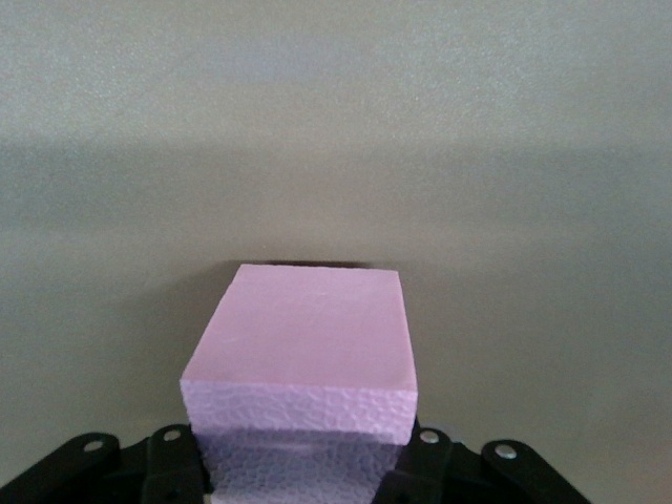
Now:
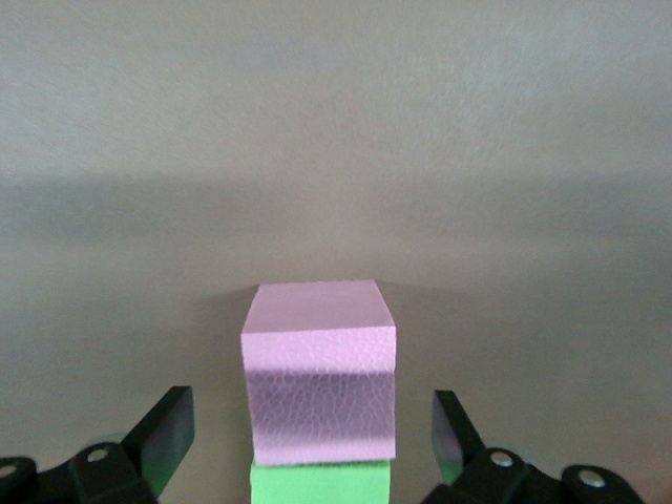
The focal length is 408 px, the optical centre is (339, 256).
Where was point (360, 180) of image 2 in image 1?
[369, 167]
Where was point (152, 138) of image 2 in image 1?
[99, 109]
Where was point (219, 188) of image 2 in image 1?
[190, 176]
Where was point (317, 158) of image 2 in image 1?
[315, 138]
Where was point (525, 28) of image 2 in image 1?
out of view
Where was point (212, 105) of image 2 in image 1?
[178, 67]
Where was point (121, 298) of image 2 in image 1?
[66, 314]
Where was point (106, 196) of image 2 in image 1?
[40, 185]
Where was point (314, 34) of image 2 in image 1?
out of view
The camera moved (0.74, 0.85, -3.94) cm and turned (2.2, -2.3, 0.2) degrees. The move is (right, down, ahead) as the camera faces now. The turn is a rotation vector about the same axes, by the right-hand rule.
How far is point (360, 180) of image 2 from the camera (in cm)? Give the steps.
Same point in image 1: (369, 167)
Lens distortion: small
Without the rotation = (369, 167) rotated by (-2.2, 2.3, -0.2) degrees = (385, 183)
Parallax in x = 385 - 360 = 25 px
Pixels from centre = 385 - 339 = 46 px
Depth = (focal length × move right - pixels from centre × move ahead) / parallax = (408 × 0.74 - 46 × (-3.94)) / 25 = (301.92 - (-181.24)) / 25 = 483.16 / 25 = 19.3 cm
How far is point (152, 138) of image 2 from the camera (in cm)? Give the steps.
Same point in image 1: (99, 109)
Lens distortion: small
Without the rotation = (99, 109) rotated by (-2.2, 2.3, -0.2) degrees = (123, 130)
Parallax in x = 123 - 152 = -29 px
Pixels from centre = 123 - 339 = -216 px
Depth = (focal length × move right - pixels from centre × move ahead) / parallax = (408 × 0.74 - (-216) × (-3.94)) / (-29) = (301.92 - 851.04) / (-29) = -549.12 / (-29) = 18.9 cm
